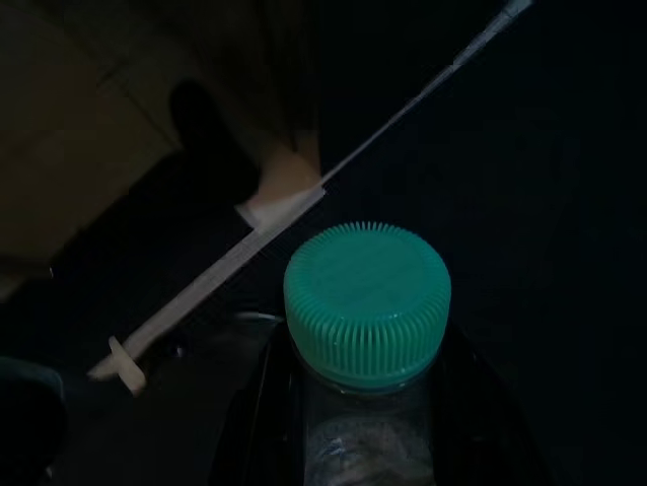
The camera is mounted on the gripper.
**Question:** What's the distance between the surface at (441, 320) and the surface at (494, 176)?
1) 46 in 2) 22 in
**Answer:** 2)

**Question:** Give the depth of the surface at (441, 320) relative to the camera.
1) 6 in 2) 3 in
**Answer:** 2)

**Question:** What margin of depth does the surface at (422, 211) have over the surface at (303, 300)?
1) 10 in 2) 20 in 3) 14 in
**Answer:** 2)

**Question:** how far away is the surface at (167, 273) from the surface at (422, 211)
1) 7 in 2) 15 in 3) 30 in
**Answer:** 2)

**Question:** Can you tell how far the surface at (494, 176) is from the camera?
1) 23 in 2) 40 in
**Answer:** 1)

**Question:** Tell me the distance from the camera to the surface at (167, 273).
1) 15 in 2) 23 in
**Answer:** 2)

